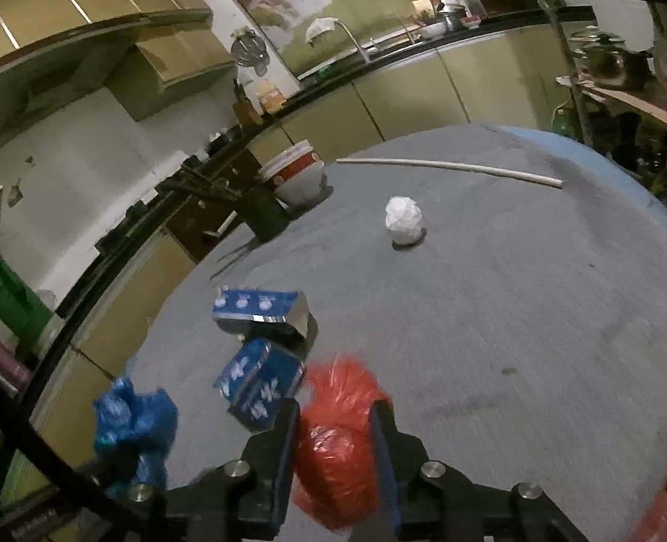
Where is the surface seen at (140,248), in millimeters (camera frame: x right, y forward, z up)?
(-512, 755, 77)

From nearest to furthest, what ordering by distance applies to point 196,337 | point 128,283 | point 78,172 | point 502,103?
1. point 196,337
2. point 128,283
3. point 78,172
4. point 502,103

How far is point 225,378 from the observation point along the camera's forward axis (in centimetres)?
28.3

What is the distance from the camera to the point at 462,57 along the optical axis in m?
1.13

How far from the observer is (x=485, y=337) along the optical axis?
219 mm

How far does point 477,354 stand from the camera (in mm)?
211

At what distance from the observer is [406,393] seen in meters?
0.22

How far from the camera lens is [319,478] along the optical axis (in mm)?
92

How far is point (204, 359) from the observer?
0.40 m

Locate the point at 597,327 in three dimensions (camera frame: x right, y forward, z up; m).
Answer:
(0.185, 0.168, -0.030)

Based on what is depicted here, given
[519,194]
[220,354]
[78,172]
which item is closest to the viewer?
[519,194]

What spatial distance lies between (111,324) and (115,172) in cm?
103.0

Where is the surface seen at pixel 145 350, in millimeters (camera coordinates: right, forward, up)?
(-378, 554, -147)

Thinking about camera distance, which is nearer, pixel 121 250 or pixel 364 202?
pixel 364 202

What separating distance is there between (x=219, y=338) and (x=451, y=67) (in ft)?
4.74

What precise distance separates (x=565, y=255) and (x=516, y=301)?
0.07 meters

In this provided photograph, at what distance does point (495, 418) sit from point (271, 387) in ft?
0.60

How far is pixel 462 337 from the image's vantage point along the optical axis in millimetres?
230

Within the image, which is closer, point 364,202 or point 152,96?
point 364,202

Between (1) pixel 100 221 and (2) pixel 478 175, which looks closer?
(2) pixel 478 175

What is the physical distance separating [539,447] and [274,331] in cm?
24.7

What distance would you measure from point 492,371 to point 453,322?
59 mm

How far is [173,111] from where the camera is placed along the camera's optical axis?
1654 mm
